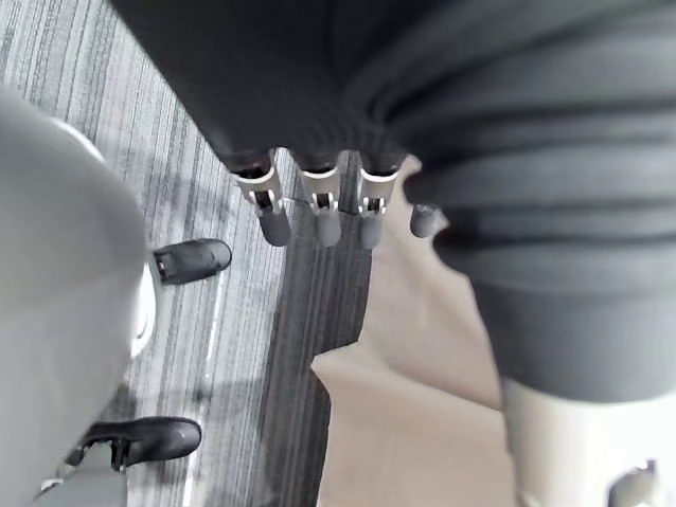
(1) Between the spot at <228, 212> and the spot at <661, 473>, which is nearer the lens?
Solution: spot at <661, 473>
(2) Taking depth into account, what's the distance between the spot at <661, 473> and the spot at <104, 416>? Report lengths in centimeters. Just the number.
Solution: 67.4
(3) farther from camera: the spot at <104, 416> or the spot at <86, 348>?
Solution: spot at <104, 416>
